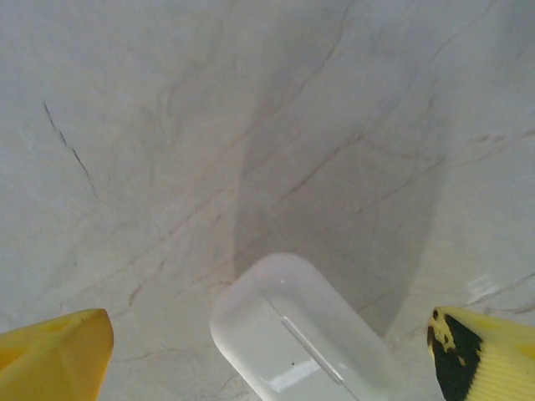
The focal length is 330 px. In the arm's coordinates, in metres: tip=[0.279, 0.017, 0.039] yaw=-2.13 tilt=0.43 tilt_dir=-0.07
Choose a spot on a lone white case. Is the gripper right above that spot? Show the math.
Lone white case: at (292, 334)
Spot straight below the gripper: (284, 291)
Offset right in the picture ≈ 0.003 m
Offset up in the picture ≈ -0.016 m
Picture right, in the arm's axes = (cos(yaw), sin(yaw)) = (cos(-2.13), sin(-2.13)) = (-0.531, -0.848)
Picture up, in the arm's axes = (-sin(yaw), cos(yaw)) = (0.848, -0.531)
Move = offset right * picture right + offset up * picture up = 0.003 * (-0.531, -0.848) + (-0.016) * (0.848, -0.531) = (-0.015, 0.006) m
Goal = tip + move = (0.279, 0.017) + (-0.015, 0.006) = (0.264, 0.023) m
Distance to move = sqrt((-0.015)^2 + 0.006^2) = 0.016 m
Lined up (within 0.02 m)? 0.016 < 0.02, so yes
